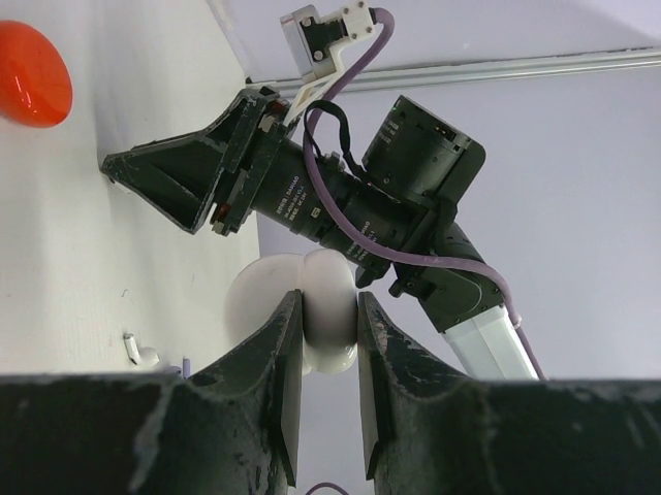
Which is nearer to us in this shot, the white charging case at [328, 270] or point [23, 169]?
The white charging case at [328, 270], it seems.
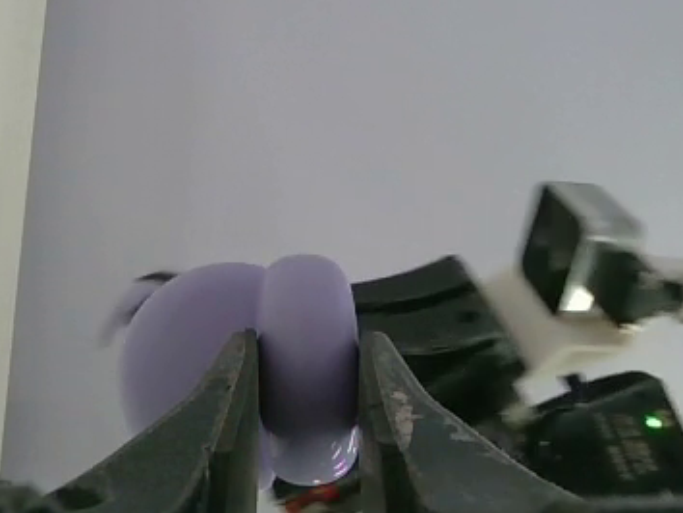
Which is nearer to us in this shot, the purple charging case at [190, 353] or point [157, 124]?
The purple charging case at [190, 353], it seems.
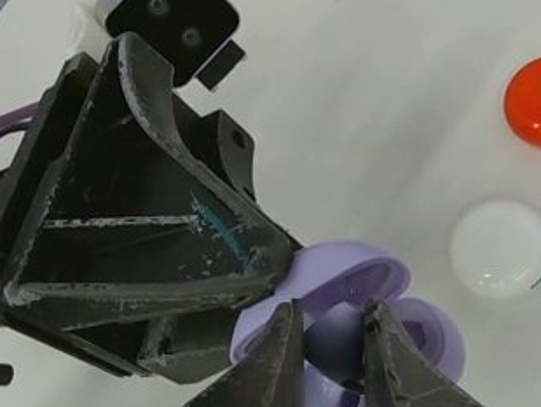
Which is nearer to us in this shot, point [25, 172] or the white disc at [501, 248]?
Point [25, 172], it seems.
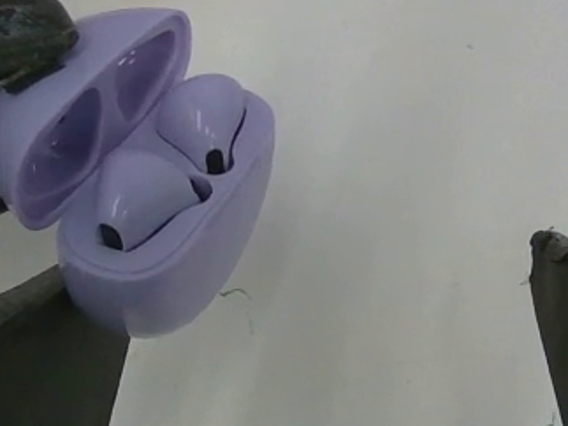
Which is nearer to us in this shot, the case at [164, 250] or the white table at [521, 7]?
The case, it seems.
